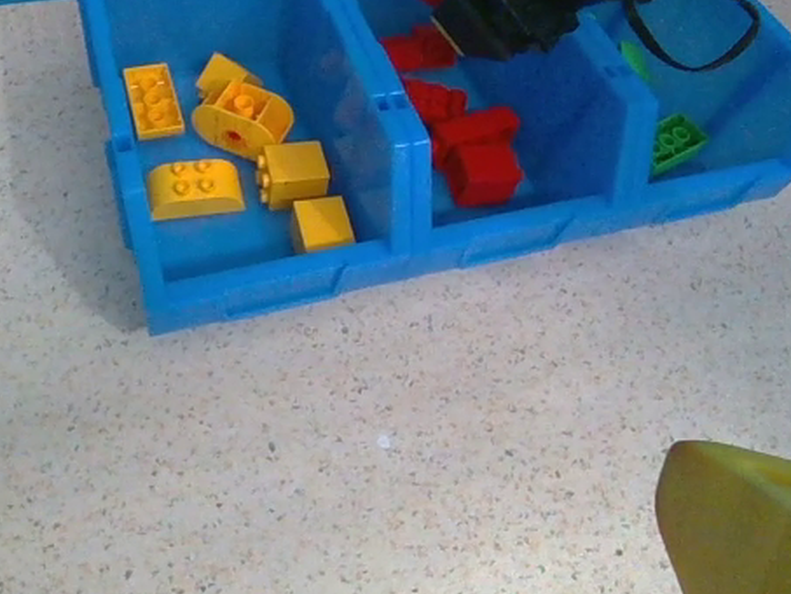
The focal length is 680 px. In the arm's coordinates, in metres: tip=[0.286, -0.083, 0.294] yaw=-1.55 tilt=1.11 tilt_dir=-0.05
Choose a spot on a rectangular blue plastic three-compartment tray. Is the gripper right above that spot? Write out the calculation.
Rectangular blue plastic three-compartment tray: at (271, 285)
Spot straight below the gripper: below the picture
Gap right in the picture: about 0.006 m
Gap up in the picture: about 0.169 m
Picture right, in the arm's axes = (cos(yaw), sin(yaw)) = (cos(-1.55), sin(-1.55)) = (0.021, -1.000)
Picture up, in the arm's axes = (-sin(yaw), cos(yaw)) = (1.000, 0.021)
Move = gap right * picture right + gap up * picture up = 0.006 * (0.021, -1.000) + 0.169 * (1.000, 0.021) = (0.169, -0.002) m
Goal = tip + move = (0.286, -0.083) + (0.169, -0.002) = (0.455, -0.085) m
Distance to move = sqrt(0.169^2 + (-0.002)^2) = 0.169 m
Lined up (within 0.02 m)? 0.169 >= 0.02, so no
